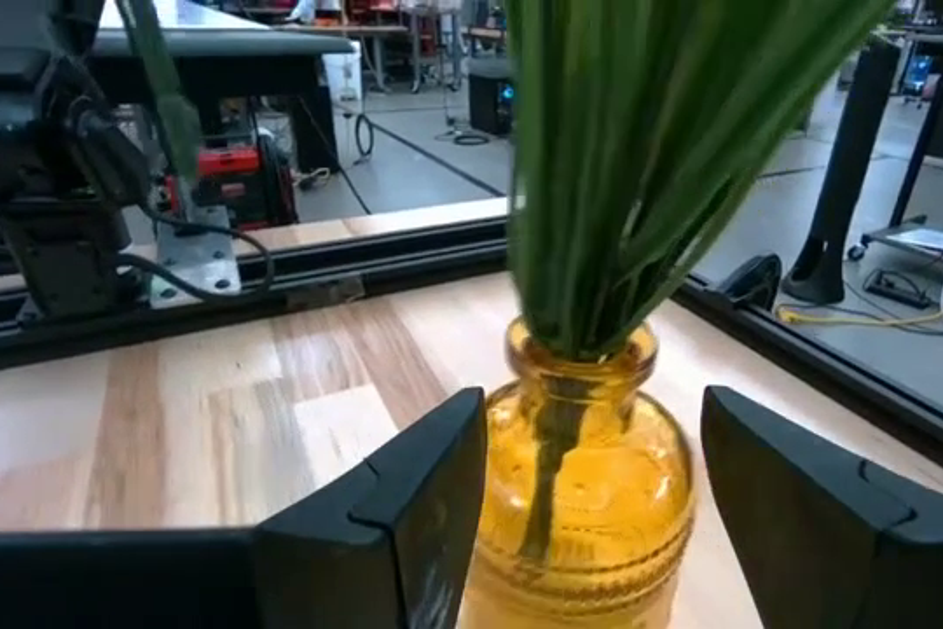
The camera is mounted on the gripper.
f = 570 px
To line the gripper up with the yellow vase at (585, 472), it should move 2 millimetres to the left and 13 millimetres down.
